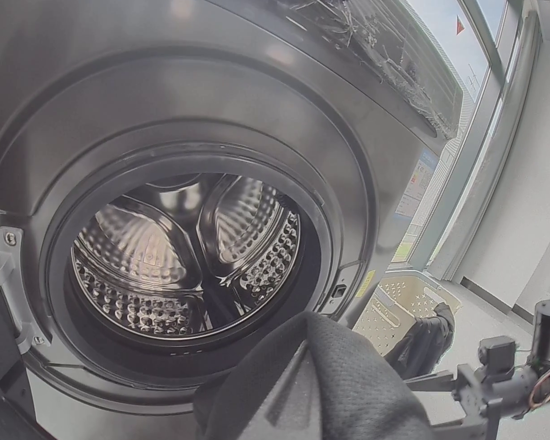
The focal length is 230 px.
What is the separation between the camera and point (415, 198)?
0.316 meters

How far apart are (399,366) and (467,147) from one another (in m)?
1.837

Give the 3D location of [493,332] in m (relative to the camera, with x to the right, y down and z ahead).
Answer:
(1.531, 0.852, 1.119)

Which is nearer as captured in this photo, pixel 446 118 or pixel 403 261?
pixel 446 118

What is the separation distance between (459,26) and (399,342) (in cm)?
185.4

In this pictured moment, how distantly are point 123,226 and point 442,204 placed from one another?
206.8 centimetres

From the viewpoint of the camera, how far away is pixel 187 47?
0.131 meters

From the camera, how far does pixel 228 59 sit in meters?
0.147

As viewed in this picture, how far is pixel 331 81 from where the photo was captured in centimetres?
17.8

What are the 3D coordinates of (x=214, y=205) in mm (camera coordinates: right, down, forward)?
(-130, -30, 503)

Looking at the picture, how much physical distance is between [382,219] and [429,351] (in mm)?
502

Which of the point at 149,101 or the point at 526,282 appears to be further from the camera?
the point at 526,282

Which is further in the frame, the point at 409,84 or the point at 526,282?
the point at 526,282

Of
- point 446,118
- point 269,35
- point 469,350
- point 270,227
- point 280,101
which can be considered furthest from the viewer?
point 469,350

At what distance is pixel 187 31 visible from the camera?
12.5cm

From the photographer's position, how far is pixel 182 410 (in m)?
0.297

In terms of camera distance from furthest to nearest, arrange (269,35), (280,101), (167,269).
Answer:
(167,269)
(280,101)
(269,35)

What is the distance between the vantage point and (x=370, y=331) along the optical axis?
644 mm

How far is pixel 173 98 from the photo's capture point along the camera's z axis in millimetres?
149

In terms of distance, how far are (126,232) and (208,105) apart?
0.405 metres

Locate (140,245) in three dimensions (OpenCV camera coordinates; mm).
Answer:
(-289, 54, 476)

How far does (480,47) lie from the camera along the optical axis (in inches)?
41.75

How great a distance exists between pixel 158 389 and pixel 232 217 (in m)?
0.374
